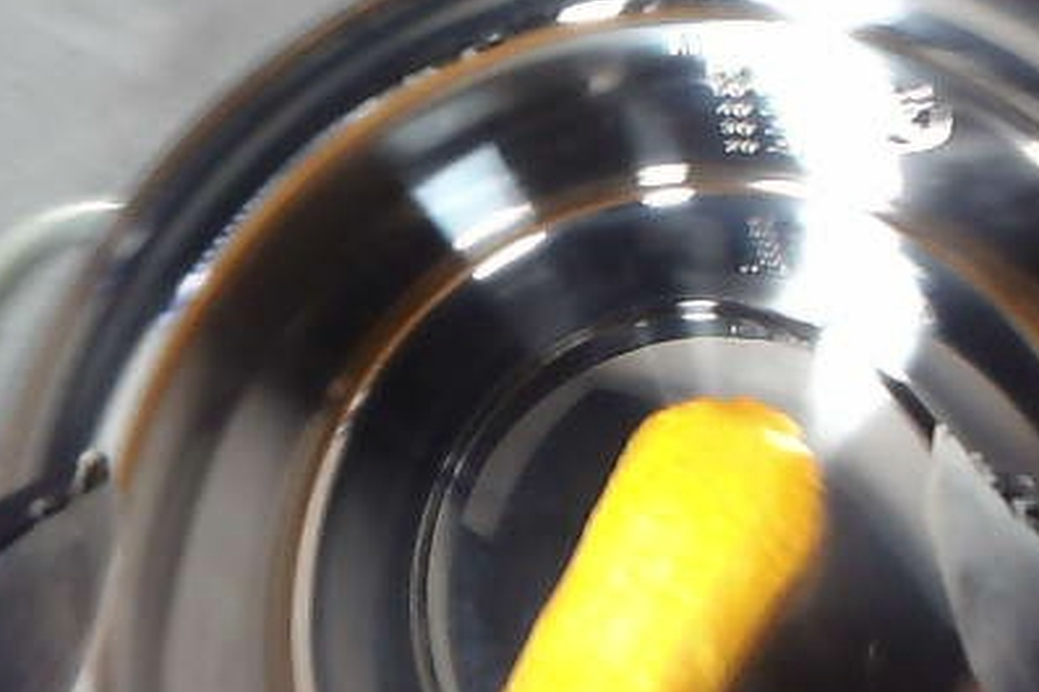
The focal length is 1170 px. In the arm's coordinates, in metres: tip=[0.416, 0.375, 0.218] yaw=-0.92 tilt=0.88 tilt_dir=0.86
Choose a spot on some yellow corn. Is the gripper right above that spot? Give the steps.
Yellow corn: pixel (648, 630)
Going straight down, the gripper lands at: (658, 645)
Gap right in the image ≈ -0.002 m
Gap up in the image ≈ 0.003 m
Image right, in the arm's axes = (cos(yaw), sin(yaw)) = (cos(-0.92), sin(-0.92)) = (0.606, -0.796)
Image up, in the arm's axes = (-sin(yaw), cos(yaw)) = (0.796, 0.606)
Move = gap right × image right + gap up × image up = -0.002 × (0.606, -0.796) + 0.003 × (0.796, 0.606) = (0.001, 0.003) m
Target = tip + move = (0.416, 0.375) + (0.001, 0.003) = (0.417, 0.378) m
Length of the move = √(0.001² + 0.003²) = 0.003 m
Lined up (within 0.02 m)? 0.003 < 0.02, so yes
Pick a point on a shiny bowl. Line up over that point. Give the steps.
Shiny bowl: pixel (202, 238)
Going straight down, the gripper lands at: (658, 645)
Gap right in the image ≈ -0.084 m
Gap up in the image ≈ 0.074 m
Image right, in the arm's axes = (cos(yaw), sin(yaw)) = (cos(-0.92), sin(-0.92)) = (0.606, -0.796)
Image up, in the arm's axes = (-sin(yaw), cos(yaw)) = (0.796, 0.606)
Move = gap right × image right + gap up × image up = -0.084 × (0.606, -0.796) + 0.074 × (0.796, 0.606) = (0.008, 0.112) m
Target = tip + move = (0.416, 0.375) + (0.008, 0.112) = (0.424, 0.487) m
Length of the move = √(0.008² + 0.112²) = 0.112 m
Lined up before moving (within 0.02 m)? 0.112 ≥ 0.02, so no
